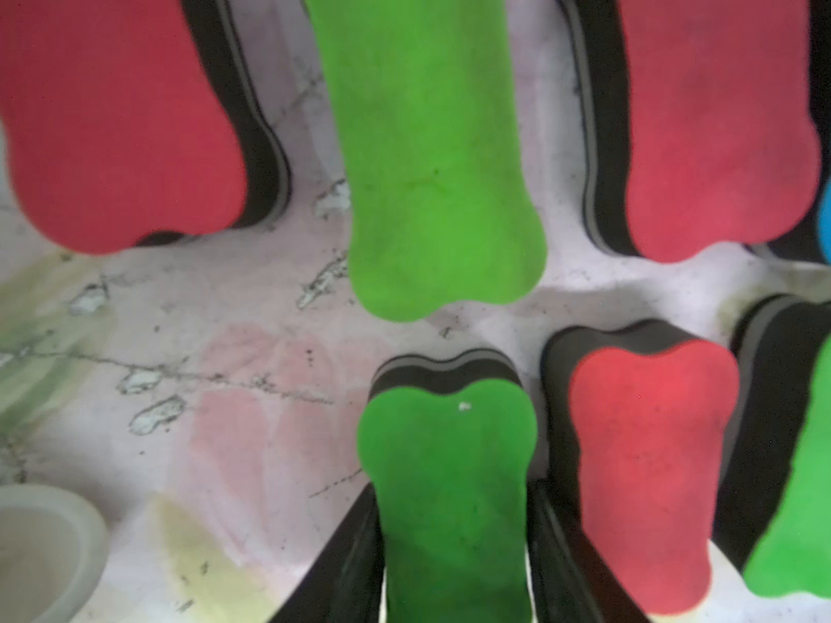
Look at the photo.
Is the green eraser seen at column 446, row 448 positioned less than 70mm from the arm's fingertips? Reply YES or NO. YES
